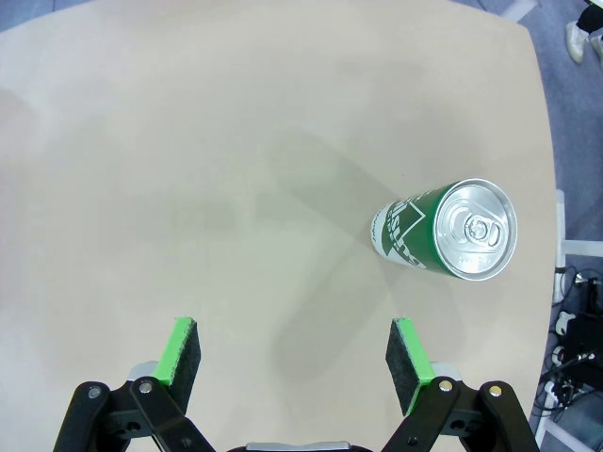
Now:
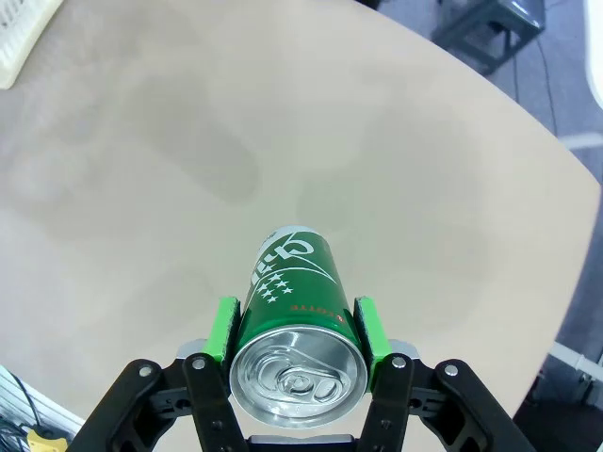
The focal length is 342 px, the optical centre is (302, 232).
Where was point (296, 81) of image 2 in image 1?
[99, 94]
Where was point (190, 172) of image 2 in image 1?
[43, 219]
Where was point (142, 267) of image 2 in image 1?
[39, 321]
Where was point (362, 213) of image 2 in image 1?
[194, 183]
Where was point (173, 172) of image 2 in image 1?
[33, 226]
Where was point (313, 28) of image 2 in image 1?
[104, 41]
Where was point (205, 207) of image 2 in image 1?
[61, 245]
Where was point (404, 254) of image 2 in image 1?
[263, 206]
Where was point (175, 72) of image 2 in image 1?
[16, 142]
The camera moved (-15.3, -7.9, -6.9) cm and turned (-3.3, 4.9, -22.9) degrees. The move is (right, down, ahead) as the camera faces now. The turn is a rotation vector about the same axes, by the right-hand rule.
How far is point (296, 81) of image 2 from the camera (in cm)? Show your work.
In image 1: (99, 94)
Lens distortion: too large to triangulate
Estimated depth ≈ 33.6 cm
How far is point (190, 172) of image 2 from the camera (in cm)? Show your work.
In image 1: (43, 219)
Lens distortion: too large to triangulate
Estimated depth ≈ 33.0 cm
